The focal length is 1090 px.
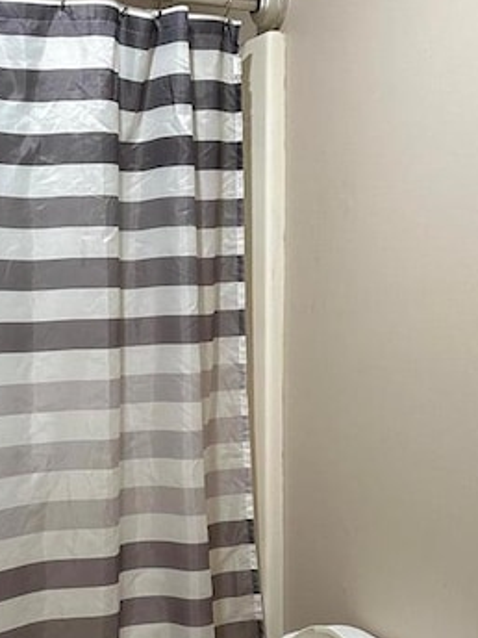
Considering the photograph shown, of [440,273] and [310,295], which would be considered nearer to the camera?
[440,273]

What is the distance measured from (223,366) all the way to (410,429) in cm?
57

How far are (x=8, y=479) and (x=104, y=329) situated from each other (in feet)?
1.24

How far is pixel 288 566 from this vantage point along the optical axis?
2.46 metres

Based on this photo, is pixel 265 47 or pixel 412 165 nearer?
pixel 412 165

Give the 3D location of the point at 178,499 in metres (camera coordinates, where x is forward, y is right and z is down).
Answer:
(2.38, -0.13, 0.40)

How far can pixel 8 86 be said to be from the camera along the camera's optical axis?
7.37 feet

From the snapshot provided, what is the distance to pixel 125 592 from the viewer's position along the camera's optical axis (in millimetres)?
2373

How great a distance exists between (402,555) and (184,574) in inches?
22.1

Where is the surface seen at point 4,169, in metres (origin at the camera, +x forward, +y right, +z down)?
(2.24, -0.48, -0.30)

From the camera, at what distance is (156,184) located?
2.38m

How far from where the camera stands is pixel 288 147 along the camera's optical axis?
2438 millimetres

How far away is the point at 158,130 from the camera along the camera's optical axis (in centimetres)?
238

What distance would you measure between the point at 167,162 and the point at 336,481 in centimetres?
77

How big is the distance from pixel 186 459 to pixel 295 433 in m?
0.25

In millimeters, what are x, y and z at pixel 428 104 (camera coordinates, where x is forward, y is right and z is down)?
(1986, 328, -369)

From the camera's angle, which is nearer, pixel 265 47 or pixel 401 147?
pixel 401 147

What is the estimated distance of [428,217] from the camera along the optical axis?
1.99 m

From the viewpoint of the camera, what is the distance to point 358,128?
2184 mm

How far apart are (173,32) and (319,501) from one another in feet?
3.42

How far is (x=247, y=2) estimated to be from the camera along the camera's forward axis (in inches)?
97.3
